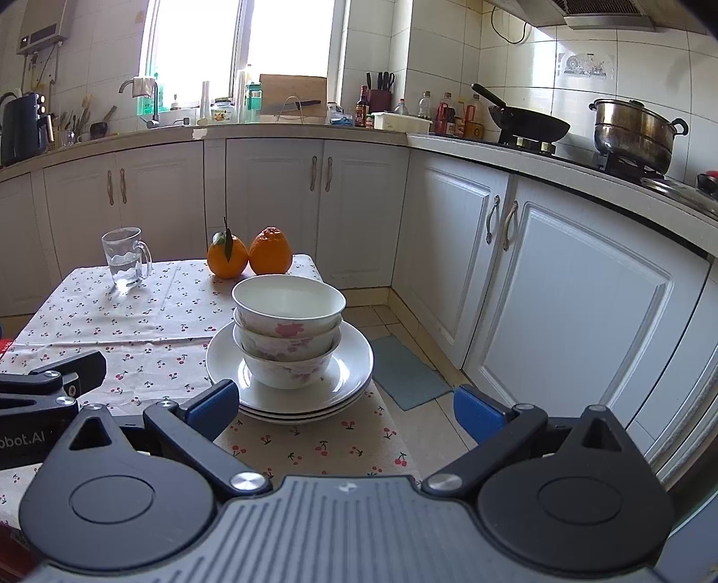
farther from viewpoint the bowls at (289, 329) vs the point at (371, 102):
point at (371, 102)
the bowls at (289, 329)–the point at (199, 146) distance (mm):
1115
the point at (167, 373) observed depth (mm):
360
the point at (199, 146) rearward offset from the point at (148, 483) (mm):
1009
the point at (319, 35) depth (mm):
1370
